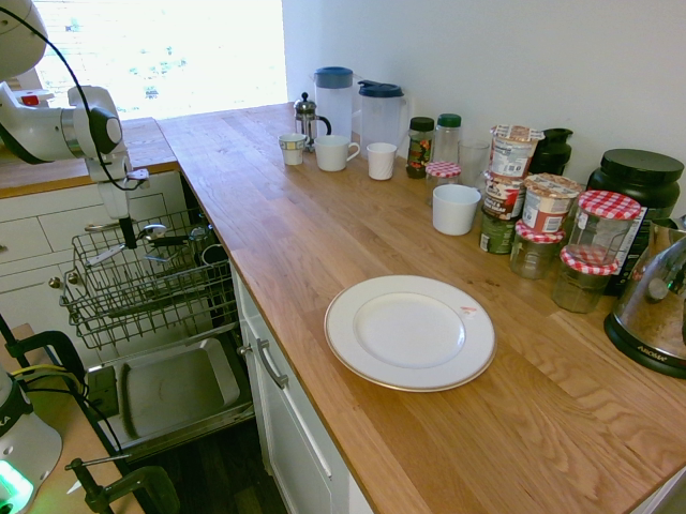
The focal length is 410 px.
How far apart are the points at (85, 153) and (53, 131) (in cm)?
6.0
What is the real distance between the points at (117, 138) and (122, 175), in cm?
7.3
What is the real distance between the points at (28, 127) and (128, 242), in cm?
31.2
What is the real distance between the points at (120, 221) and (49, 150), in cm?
21.7
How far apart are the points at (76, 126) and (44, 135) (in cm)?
5.7
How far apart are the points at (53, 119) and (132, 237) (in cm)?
30.3
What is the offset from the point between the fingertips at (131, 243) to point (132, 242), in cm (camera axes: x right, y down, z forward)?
0.7, -0.2, -0.9
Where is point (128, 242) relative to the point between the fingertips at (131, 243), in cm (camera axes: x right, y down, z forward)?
-0.1, -0.2, -1.3
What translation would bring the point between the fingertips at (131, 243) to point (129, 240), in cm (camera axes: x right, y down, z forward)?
0.3, -0.7, -1.5
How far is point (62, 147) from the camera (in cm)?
75.9
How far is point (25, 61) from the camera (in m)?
0.588
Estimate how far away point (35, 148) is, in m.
0.751
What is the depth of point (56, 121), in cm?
74.6
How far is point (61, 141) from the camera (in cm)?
75.3
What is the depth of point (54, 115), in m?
0.751
